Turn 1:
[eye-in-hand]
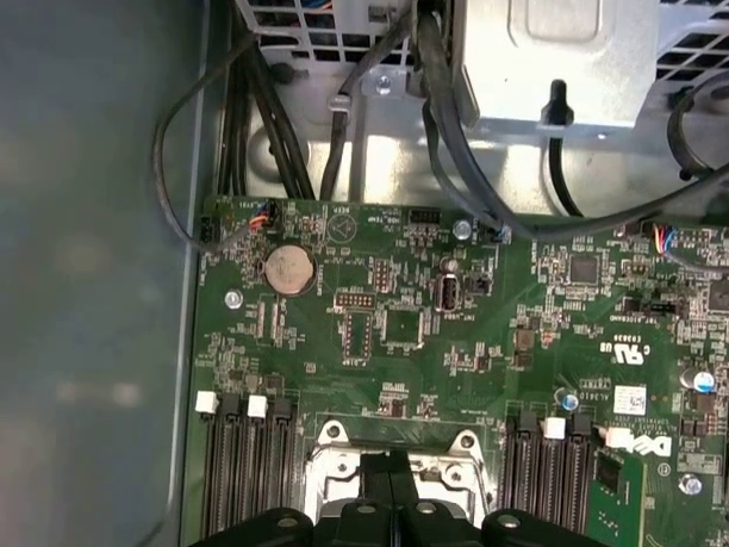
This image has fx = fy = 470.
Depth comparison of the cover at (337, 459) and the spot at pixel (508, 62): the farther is the cover at (337, 459).
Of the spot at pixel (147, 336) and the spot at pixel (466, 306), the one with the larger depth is the spot at pixel (466, 306).
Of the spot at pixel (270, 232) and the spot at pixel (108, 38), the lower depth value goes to the spot at pixel (108, 38).
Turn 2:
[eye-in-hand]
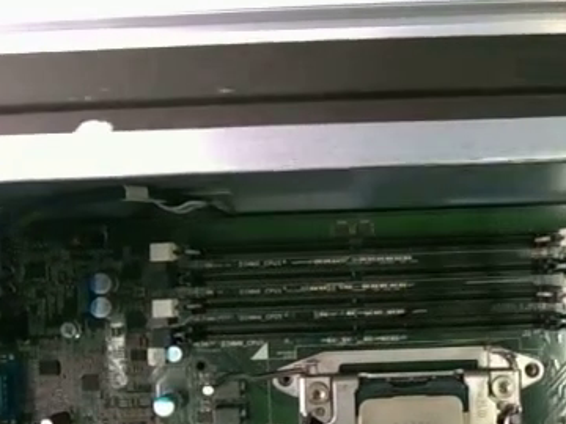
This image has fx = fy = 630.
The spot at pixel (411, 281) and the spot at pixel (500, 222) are 4.1 centimeters apart.
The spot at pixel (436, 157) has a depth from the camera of 8.9 centimeters.
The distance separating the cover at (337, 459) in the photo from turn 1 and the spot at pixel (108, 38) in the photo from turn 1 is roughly 16.5 centimeters.
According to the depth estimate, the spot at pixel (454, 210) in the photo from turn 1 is 20.0 centimeters from the camera.
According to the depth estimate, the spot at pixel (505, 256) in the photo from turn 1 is 19.9 centimeters from the camera.
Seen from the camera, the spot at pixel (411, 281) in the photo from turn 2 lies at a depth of 23.2 centimeters.
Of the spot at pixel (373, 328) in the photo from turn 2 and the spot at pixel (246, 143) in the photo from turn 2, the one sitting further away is the spot at pixel (373, 328) in the photo from turn 2.
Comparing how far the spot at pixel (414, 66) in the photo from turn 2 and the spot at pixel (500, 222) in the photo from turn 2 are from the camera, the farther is the spot at pixel (500, 222) in the photo from turn 2.
